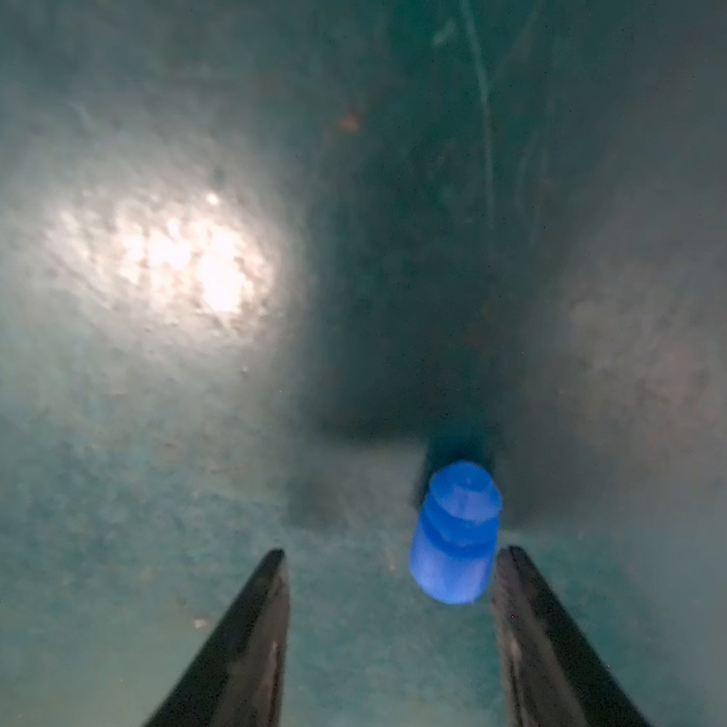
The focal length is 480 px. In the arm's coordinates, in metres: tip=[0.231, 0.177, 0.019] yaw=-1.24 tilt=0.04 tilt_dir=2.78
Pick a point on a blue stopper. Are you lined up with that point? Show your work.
Blue stopper: pixel (458, 520)
Spot straight below the gripper: (391, 537)
Gap right in the image ~ 0.012 m
Gap up in the image ~ 0.017 m
Image right, in the arm's axes = (cos(yaw), sin(yaw)) = (cos(-1.24), sin(-1.24)) = (0.325, -0.946)
Image up, in the arm's axes = (-sin(yaw), cos(yaw)) = (0.946, 0.325)
Move = gap right * image right + gap up * image up = 0.012 * (0.325, -0.946) + 0.017 * (0.946, 0.325) = (0.020, -0.006) m
Target = tip + move = (0.231, 0.177) + (0.020, -0.006) = (0.251, 0.171) m
Distance to move = sqrt(0.020**2 + (-0.006)**2) = 0.021 m
Lined up (within 0.02 m)? 0.021 >= 0.02, so no
